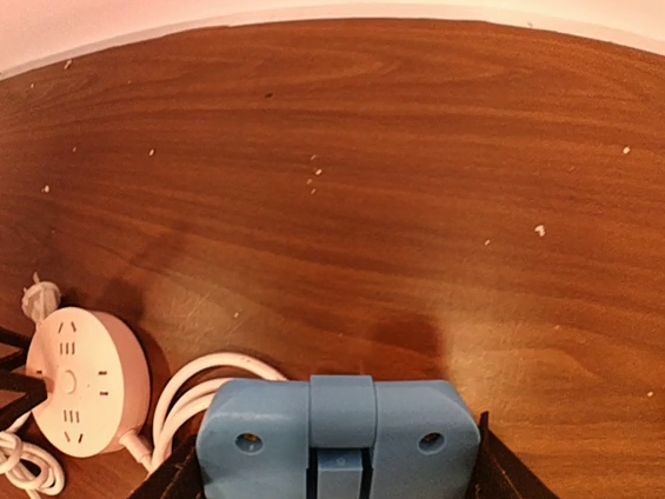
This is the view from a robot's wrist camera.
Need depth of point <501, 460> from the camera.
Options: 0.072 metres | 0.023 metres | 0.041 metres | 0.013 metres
0.072 metres
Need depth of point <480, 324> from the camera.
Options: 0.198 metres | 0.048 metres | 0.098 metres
0.198 metres
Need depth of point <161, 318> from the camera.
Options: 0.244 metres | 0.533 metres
0.244 metres
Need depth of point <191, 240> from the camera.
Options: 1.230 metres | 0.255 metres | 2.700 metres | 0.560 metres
0.255 metres
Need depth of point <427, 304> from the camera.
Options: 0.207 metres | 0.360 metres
0.207 metres
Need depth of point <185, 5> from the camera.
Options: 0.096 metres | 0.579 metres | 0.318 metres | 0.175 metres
0.318 metres
